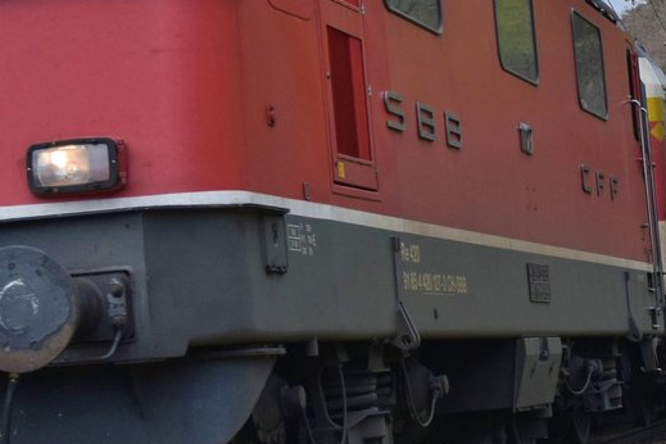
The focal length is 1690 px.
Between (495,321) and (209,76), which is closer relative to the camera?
(209,76)

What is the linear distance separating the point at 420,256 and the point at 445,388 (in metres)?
1.08

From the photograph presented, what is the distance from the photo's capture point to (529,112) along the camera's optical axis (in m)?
10.9

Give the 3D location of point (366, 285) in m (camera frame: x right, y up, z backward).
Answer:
(0.15, -0.28, -7.56)

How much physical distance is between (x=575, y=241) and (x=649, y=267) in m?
2.84

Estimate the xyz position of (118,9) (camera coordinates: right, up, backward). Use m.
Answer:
(-0.81, 0.80, -6.32)

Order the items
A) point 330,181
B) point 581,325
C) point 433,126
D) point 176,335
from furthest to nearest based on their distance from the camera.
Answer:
1. point 581,325
2. point 433,126
3. point 330,181
4. point 176,335

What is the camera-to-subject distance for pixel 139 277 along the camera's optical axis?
6077 mm

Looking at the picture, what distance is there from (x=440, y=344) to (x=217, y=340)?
3635 millimetres

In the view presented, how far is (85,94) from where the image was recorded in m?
6.26

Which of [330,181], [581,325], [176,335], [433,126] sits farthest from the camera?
[581,325]

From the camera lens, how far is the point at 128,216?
6128mm

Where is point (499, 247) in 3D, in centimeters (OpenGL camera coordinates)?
(96, -14, -980)

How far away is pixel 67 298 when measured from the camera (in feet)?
18.9

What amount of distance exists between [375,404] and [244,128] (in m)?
2.15

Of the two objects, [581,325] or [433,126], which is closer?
[433,126]

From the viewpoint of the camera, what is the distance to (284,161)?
6.78 m

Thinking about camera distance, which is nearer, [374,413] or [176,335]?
[176,335]

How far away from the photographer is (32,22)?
631 cm

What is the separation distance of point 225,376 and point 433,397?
9.11 ft

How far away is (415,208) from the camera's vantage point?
8.35 metres

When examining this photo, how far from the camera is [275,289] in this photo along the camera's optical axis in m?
6.62

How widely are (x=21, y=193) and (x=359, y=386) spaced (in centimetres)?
236
